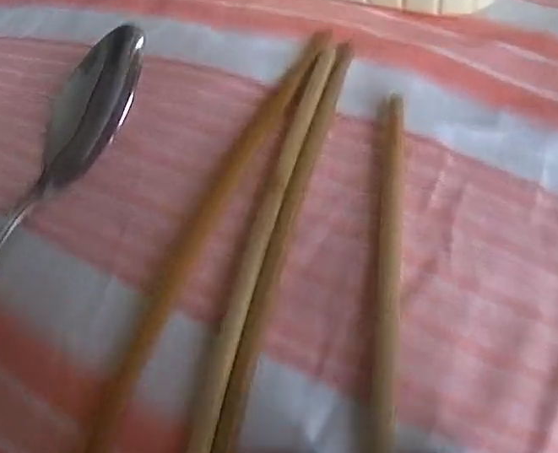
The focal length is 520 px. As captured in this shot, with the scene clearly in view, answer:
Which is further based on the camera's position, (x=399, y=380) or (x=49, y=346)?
(x=49, y=346)

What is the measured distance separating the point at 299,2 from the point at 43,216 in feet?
0.432

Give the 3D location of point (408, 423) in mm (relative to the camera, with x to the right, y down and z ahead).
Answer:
(31, 48, 118)

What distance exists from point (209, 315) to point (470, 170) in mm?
89

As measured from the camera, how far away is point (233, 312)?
137 millimetres

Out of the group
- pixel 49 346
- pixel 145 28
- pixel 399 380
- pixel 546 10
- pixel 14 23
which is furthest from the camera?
pixel 14 23

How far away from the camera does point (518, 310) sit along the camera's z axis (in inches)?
5.03

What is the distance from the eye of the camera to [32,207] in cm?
17.5

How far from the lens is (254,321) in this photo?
136mm

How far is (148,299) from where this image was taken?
0.482 ft

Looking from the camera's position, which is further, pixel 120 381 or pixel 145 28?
pixel 145 28

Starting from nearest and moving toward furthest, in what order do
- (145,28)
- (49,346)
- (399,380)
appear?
(399,380), (49,346), (145,28)

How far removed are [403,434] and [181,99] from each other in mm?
138

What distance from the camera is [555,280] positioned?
13.0 centimetres

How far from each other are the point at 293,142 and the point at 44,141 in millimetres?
104

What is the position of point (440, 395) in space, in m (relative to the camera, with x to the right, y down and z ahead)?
(0.040, 0.042, 0.120)

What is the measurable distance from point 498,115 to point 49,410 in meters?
0.169

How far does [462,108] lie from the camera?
0.166 meters

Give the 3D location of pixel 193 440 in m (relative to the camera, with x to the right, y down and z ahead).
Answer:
(-0.023, 0.053, 0.123)

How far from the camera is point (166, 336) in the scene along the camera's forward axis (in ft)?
0.459

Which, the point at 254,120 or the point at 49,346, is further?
the point at 254,120

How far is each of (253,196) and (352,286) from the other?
4.2cm

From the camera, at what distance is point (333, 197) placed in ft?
0.507
